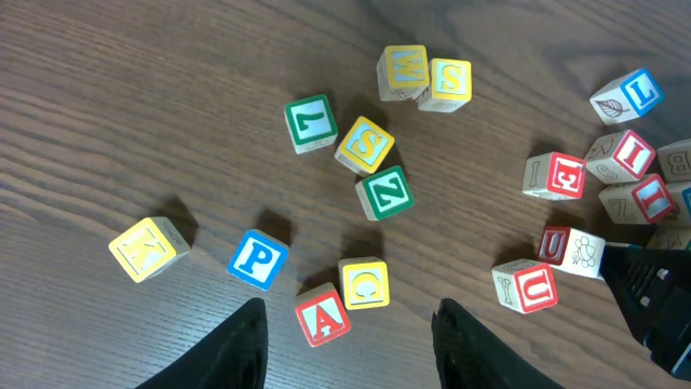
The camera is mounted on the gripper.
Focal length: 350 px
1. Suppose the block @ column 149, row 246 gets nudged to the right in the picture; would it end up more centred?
Yes
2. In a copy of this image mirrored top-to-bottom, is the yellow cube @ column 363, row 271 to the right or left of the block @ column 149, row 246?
Right
